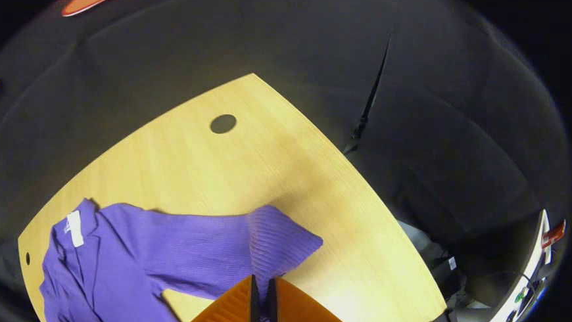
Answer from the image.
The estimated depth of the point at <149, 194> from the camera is 0.32 m.
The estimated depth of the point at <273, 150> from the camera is 0.37 m.
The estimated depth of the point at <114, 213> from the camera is 0.29 m.
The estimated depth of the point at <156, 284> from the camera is 0.22 m.
